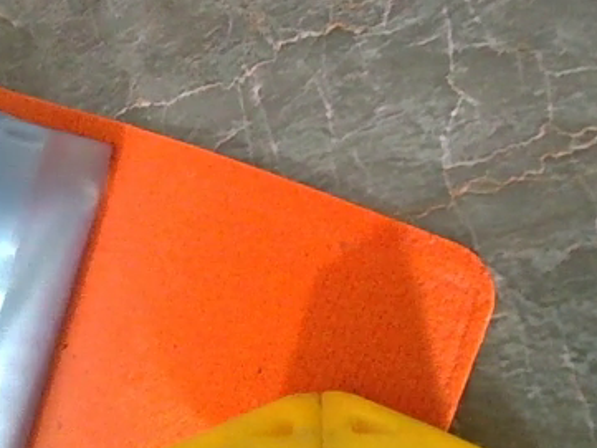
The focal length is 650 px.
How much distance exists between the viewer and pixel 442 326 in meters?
0.091

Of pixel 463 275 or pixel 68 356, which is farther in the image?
pixel 68 356

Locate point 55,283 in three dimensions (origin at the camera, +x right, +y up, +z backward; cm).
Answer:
(-4.4, -1.1, -11.9)

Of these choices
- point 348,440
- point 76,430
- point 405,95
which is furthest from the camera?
point 76,430

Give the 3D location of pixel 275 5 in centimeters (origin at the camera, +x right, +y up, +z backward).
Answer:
(-0.4, 3.7, -10.9)

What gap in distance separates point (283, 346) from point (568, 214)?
4.6 cm

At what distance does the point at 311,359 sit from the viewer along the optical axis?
99 millimetres

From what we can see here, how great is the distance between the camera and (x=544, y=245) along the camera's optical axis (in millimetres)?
87

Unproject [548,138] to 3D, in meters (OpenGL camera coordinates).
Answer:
(0.035, 0.012, -0.088)

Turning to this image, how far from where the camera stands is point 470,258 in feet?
0.298

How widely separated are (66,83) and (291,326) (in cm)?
6.8

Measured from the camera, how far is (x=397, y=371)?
9.4cm

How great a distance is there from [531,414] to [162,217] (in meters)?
0.067

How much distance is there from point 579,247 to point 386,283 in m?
0.027

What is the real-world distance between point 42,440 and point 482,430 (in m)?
0.080

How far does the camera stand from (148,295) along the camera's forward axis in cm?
11.4

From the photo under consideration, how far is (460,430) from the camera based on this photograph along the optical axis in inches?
3.57

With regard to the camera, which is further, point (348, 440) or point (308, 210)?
point (308, 210)

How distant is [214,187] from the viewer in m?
0.110

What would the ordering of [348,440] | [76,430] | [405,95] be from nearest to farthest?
[348,440]
[405,95]
[76,430]

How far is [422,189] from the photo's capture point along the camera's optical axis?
0.095 m

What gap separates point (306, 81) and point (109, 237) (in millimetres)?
46

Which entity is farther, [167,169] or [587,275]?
[167,169]
